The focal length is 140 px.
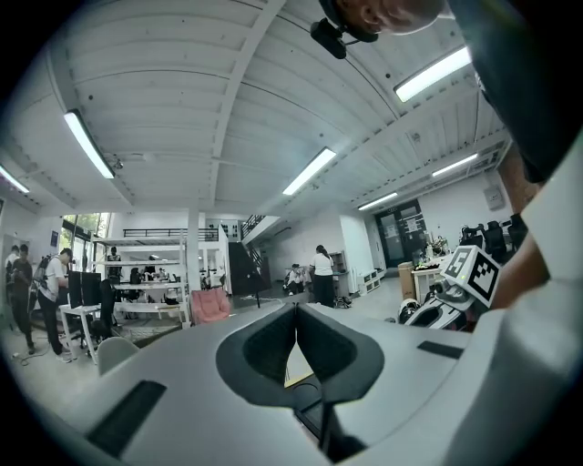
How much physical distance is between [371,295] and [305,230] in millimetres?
2894

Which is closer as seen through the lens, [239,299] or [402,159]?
[402,159]

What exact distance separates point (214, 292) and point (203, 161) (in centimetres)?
246.1

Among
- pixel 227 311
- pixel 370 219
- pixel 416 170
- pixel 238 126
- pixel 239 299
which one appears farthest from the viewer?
pixel 370 219

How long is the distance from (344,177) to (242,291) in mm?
4598

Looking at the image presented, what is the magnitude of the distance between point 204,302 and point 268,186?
2.71 m

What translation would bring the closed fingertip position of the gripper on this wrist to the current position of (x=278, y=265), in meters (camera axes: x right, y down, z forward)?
(-0.711, 1.283, 5.626)

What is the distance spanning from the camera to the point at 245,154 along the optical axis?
6.152 feet

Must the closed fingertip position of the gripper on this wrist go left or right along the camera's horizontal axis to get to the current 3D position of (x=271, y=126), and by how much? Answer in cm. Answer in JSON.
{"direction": "left", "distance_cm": 30.1}

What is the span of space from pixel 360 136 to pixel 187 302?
14.197 ft

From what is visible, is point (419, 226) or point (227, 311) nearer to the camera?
point (227, 311)

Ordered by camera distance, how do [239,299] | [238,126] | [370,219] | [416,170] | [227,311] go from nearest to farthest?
1. [238,126]
2. [227,311]
3. [416,170]
4. [239,299]
5. [370,219]

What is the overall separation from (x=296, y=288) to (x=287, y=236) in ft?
7.19

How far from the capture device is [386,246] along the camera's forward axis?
15.772ft

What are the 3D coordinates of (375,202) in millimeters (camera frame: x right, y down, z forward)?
(2157, -842, 3328)

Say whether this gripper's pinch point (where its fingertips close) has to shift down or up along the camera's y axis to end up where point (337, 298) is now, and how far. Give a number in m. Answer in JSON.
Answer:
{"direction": "down", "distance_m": 1.598}

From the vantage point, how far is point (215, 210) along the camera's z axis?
3048 millimetres

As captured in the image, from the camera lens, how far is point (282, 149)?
1916 mm

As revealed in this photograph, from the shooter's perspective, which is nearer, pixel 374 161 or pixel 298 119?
pixel 298 119

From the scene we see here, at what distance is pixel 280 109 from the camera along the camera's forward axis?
4.181 feet

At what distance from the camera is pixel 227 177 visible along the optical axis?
7.571 feet

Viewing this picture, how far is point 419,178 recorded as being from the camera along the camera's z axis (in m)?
2.91

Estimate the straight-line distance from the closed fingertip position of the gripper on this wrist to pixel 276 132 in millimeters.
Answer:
2057

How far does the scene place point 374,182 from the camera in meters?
3.17

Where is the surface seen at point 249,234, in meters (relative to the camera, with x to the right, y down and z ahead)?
(-1.883, 0.017, 5.511)

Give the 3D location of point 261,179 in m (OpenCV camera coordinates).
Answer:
(-0.658, -1.085, 2.605)

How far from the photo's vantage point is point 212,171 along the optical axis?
72.79 inches
